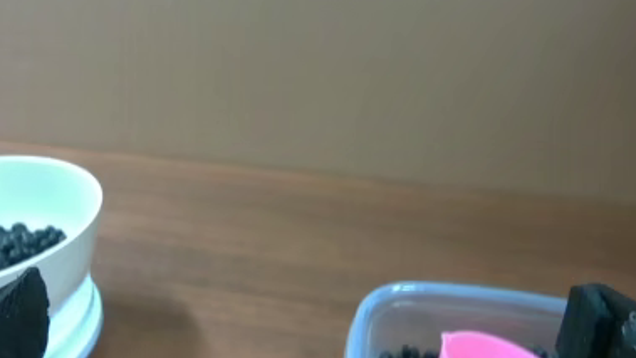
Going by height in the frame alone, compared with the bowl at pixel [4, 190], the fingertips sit lower.
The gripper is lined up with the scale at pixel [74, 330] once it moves 15.4 centimeters left and 20.2 centimeters down.
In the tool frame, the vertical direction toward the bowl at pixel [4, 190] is down.
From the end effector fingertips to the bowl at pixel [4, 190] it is 40.2 centimeters.
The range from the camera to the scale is 34.6 centimeters.
